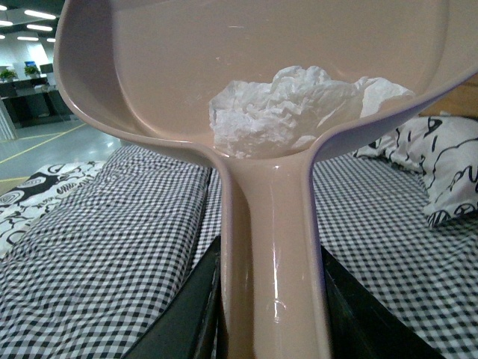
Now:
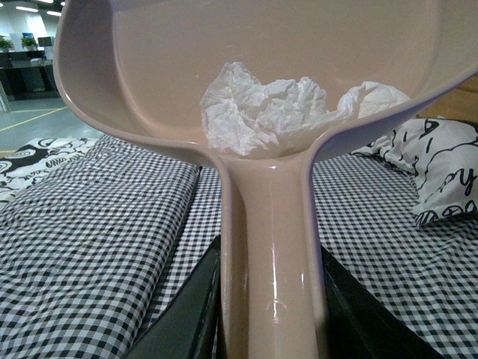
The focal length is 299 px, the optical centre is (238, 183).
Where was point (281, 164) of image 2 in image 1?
moved
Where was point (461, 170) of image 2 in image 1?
[469, 167]
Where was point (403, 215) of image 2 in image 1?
[415, 216]
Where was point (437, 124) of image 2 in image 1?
[440, 122]
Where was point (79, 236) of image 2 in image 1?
[96, 262]
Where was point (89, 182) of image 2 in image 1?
[100, 207]
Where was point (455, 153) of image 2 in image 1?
[461, 150]
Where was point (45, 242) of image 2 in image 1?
[63, 271]
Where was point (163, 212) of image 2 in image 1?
[176, 232]
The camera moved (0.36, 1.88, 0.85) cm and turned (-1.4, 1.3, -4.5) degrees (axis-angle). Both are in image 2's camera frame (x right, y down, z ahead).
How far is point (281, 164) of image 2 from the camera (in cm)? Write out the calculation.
Match in image 1: it moved, so can't triangulate
Depth ≈ 10.3 cm
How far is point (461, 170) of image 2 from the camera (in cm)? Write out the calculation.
Match in image 1: (469, 167)
Lens distortion: small
Without the rotation = (469, 167) rotated by (1.4, -1.3, 4.5) degrees = (459, 178)
Disparity in y = 178 − 170 = 8 px, too small to triangulate
Depth ≈ 72.2 cm
